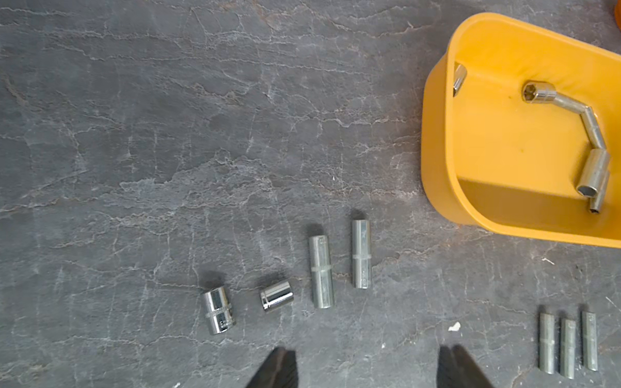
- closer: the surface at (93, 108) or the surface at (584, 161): The surface at (93, 108)
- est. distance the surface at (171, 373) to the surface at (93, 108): 17.1 centimetres
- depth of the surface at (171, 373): 24.7 centimetres
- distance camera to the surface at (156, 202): 25.7 centimetres
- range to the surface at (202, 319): 25.4 centimetres
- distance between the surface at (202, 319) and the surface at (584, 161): 38.0 centimetres
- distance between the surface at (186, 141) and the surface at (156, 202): 4.4 centimetres
